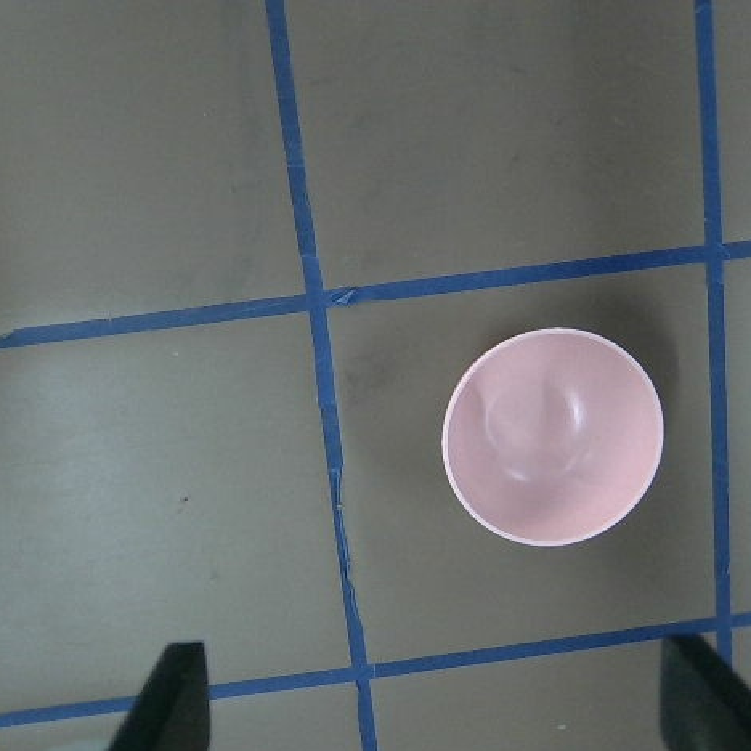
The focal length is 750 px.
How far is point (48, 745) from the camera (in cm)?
47.1
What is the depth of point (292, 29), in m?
0.404
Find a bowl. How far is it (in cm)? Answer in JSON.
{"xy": [551, 438], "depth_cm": 44.9}
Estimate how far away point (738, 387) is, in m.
0.453
